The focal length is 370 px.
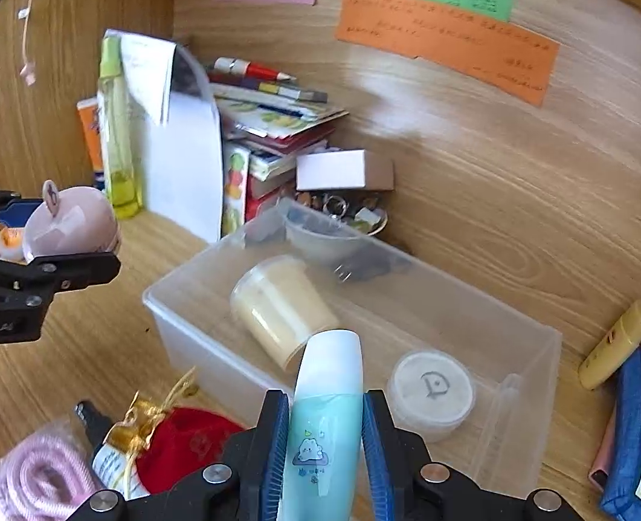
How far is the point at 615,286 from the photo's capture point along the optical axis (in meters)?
0.283

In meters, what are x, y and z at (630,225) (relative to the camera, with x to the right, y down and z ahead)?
(0.282, -0.044, 0.254)

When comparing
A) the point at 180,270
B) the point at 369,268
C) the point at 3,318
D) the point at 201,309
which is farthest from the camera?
the point at 369,268

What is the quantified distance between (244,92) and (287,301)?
228mm

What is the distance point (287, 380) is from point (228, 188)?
192 mm

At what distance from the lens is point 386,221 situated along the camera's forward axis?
40.5cm

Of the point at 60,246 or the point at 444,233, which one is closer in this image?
the point at 60,246

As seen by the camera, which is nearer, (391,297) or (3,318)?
(3,318)

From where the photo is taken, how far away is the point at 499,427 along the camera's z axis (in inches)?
9.63

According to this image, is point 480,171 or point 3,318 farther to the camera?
point 480,171

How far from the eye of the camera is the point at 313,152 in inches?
14.02

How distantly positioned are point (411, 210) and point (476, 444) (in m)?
0.240

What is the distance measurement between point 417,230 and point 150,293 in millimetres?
276

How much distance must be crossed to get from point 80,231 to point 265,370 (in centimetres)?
17.0

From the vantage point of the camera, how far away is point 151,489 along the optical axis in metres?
0.147

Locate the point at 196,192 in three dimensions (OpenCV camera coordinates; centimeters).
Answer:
(-12.6, -7.2, 36.7)

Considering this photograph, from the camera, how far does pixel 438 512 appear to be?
6.2cm

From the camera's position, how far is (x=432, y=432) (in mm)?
221

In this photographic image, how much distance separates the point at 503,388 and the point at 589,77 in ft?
0.916

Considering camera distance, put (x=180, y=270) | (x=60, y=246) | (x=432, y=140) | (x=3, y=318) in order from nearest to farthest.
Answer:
(x=3, y=318) → (x=60, y=246) → (x=180, y=270) → (x=432, y=140)

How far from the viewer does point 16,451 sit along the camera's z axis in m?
0.154

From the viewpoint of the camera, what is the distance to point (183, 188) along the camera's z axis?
377 mm

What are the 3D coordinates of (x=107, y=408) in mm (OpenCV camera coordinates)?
(-156, 102, 223)
